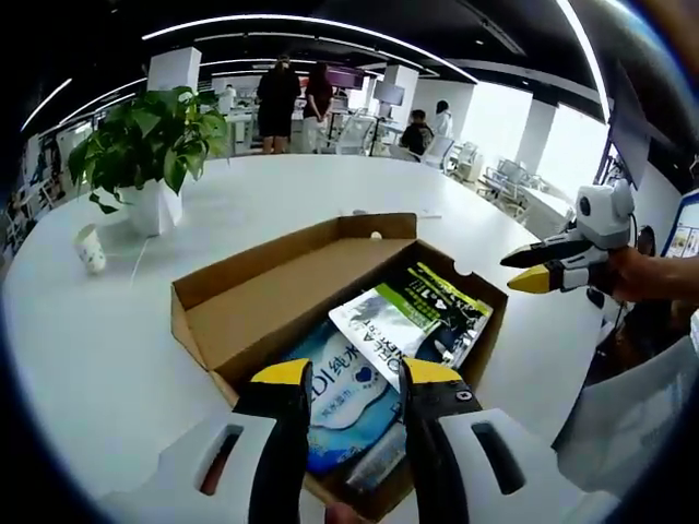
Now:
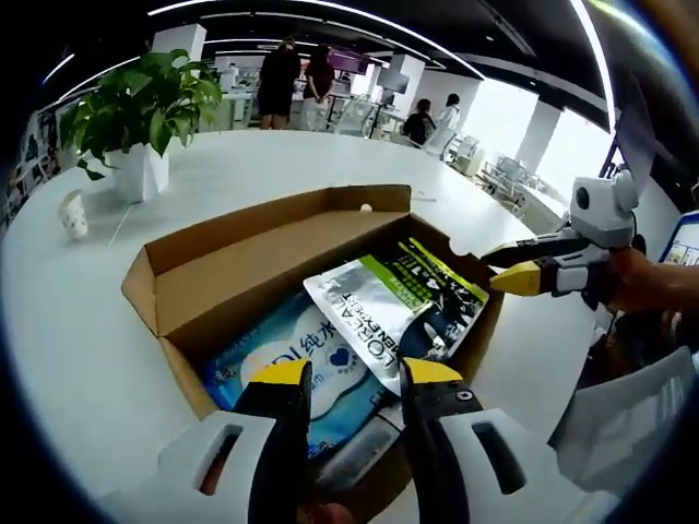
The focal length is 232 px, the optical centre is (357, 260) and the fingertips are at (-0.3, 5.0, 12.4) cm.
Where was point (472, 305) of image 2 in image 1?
[476, 320]
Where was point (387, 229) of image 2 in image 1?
[397, 257]
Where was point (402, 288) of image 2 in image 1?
[414, 312]
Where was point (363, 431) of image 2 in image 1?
[386, 435]
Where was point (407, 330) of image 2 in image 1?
[420, 348]
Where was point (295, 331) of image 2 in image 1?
[324, 355]
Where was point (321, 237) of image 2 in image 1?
[338, 268]
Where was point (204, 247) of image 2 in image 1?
[229, 281]
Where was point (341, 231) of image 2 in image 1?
[356, 263]
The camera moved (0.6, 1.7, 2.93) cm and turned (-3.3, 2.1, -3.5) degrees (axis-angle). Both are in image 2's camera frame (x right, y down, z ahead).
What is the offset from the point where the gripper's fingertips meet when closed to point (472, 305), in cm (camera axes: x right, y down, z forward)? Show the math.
In image 1: (476, 320)
Lens distortion: too large to triangulate
Depth ≈ 21.5 cm
Right of the camera ≈ 11.8 cm
Down from the camera ≈ 4.6 cm
From the fingertips = (right, down, depth) - fingertips = (11.8, 4.6, 21.5) - (-0.3, 5.0, 12.4) = (12.1, -0.4, 9.1) cm
Would closing now pinch that exact spot? no
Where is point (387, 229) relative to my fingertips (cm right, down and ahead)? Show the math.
In image 1: (397, 257)
Lens distortion: small
With the camera's turn undone = (397, 257) rotated by (3.3, -2.1, 3.5) degrees = (389, 246)
Parallax in y = 246 - 229 = 17 px
Pixels from centre = 246 - 260 = -14 px
Depth = (focal length · move down - pixels from centre · move ahead) / parallax = (232 · 1.7 - (-14) · 2.93) / 17 = (394.4 - (-41.02)) / 17 = 435.42 / 17 = 25.6 cm
Right of the camera = (x - centre x) · depth / focal length = (387 - 357) · 25.6 / 232 = 3.3 cm
Down from the camera = (y - centre y) · depth / focal length = (229 - 260) · 25.6 / 232 = -3.4 cm
From the fingertips = (right, down, depth) - fingertips = (3.3, -3.4, 25.6) - (-0.3, 5.0, 12.4) = (3.6, -8.4, 13.2) cm
Would closing now pinch that exact spot? no
